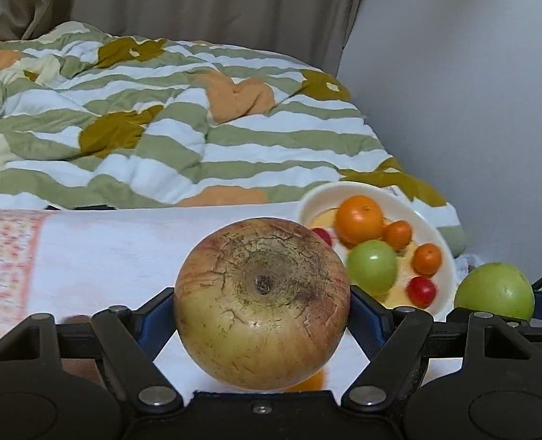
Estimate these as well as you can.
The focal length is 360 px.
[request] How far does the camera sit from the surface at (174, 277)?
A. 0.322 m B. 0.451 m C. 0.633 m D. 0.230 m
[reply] A
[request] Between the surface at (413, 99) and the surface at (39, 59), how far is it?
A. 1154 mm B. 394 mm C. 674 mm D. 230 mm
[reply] A
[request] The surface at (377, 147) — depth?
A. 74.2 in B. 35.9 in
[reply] B
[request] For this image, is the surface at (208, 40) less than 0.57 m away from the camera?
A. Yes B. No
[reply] B
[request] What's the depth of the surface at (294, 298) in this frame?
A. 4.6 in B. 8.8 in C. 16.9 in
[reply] A
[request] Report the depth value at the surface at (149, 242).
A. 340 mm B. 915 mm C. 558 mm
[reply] A
